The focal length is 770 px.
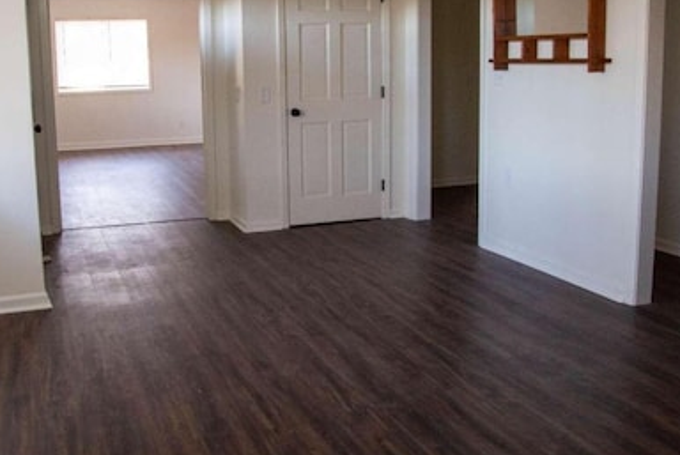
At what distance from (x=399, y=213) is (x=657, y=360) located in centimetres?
311

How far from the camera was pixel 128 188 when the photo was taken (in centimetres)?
787

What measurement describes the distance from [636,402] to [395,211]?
345 cm

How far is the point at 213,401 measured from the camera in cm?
302

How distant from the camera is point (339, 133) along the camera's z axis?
6.05 metres

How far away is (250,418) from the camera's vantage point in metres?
2.88

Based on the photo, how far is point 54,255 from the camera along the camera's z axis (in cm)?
524

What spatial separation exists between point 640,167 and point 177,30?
28.9 feet

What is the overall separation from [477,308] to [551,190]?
98cm

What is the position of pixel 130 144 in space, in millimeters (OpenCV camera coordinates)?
(-3173, -1257, 11375)

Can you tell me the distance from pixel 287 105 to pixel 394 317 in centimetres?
244

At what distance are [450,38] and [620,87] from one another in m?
3.65

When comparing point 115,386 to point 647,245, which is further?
point 647,245

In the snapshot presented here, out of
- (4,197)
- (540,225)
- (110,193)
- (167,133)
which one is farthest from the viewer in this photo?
(167,133)

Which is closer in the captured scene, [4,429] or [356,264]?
[4,429]

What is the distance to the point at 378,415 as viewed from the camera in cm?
291

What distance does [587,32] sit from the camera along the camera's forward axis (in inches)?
162

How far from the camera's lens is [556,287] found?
442cm

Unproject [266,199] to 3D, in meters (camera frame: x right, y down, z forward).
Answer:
(-0.57, -0.22, 5.93)

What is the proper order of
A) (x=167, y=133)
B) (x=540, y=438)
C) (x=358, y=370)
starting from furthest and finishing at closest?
(x=167, y=133)
(x=358, y=370)
(x=540, y=438)

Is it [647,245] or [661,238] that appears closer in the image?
[647,245]

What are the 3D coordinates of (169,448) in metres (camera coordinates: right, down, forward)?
(-0.59, 0.75, 2.65)

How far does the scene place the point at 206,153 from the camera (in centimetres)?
628
